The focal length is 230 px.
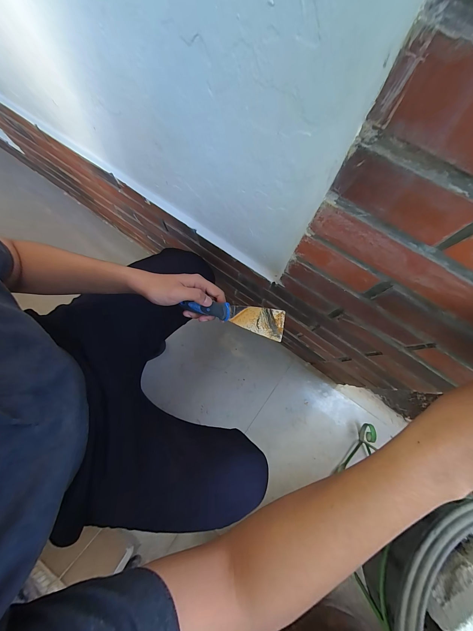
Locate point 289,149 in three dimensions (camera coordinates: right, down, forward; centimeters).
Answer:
(5.5, -17.0, 24.0)

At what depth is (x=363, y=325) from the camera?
411 millimetres

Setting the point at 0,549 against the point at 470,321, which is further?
the point at 470,321

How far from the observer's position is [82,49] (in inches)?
12.48

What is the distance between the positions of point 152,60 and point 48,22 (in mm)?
196

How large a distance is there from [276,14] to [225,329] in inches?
30.06

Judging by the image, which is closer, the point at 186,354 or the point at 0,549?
the point at 0,549

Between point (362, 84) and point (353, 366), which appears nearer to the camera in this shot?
point (362, 84)

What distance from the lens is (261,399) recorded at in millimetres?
837

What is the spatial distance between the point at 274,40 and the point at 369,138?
104 millimetres

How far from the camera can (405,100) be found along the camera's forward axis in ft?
0.483

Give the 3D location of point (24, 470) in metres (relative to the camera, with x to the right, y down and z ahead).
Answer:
(-0.208, 0.152, 0.231)

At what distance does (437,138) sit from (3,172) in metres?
1.684

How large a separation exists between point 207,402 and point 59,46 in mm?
872

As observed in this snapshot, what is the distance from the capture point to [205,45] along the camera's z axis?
0.714ft

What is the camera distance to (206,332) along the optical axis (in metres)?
0.882

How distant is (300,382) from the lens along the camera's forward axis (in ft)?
2.798

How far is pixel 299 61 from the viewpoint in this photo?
0.178 m

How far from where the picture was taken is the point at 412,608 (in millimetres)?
307

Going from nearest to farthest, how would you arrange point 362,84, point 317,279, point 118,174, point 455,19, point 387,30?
1. point 455,19
2. point 387,30
3. point 362,84
4. point 317,279
5. point 118,174

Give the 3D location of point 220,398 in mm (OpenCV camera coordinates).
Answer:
(-57, 297, 842)

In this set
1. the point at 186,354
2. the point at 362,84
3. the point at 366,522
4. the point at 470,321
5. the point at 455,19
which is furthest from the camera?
the point at 186,354

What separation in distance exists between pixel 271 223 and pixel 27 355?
36.6cm
